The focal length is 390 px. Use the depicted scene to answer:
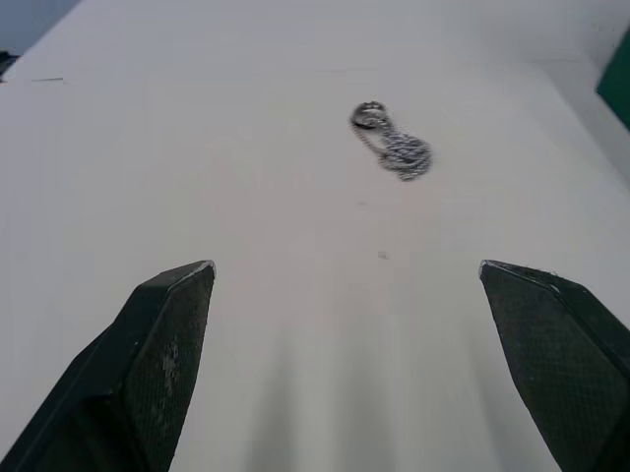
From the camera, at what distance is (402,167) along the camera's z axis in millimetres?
227

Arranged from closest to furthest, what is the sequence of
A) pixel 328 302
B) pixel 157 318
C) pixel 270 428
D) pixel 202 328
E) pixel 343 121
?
1. pixel 157 318
2. pixel 202 328
3. pixel 270 428
4. pixel 328 302
5. pixel 343 121

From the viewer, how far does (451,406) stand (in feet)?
0.457

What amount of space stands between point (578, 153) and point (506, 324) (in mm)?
192

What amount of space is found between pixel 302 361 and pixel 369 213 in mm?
88

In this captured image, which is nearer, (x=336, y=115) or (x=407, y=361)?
(x=407, y=361)

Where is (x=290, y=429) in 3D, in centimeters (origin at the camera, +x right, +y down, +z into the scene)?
(-0.8, 6.9, 13.9)

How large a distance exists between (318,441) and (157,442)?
8.5 cm

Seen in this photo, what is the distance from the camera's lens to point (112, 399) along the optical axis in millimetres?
54

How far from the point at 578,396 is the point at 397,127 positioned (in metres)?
0.218

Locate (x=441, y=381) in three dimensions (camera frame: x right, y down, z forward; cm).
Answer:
(4.8, 5.4, 14.6)

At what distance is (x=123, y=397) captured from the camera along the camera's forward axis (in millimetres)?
56

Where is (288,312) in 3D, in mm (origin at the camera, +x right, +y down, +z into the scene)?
(-10, 33, 171)

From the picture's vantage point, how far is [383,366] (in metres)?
0.152

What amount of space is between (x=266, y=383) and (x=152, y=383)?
0.306ft

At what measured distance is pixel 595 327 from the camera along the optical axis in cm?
6.4

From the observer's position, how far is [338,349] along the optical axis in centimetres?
15.8

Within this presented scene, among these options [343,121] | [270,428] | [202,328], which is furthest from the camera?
[343,121]

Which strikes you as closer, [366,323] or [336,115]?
[366,323]

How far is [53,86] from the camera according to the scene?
1.116ft

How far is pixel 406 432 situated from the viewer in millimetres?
136

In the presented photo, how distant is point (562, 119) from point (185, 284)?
0.270m
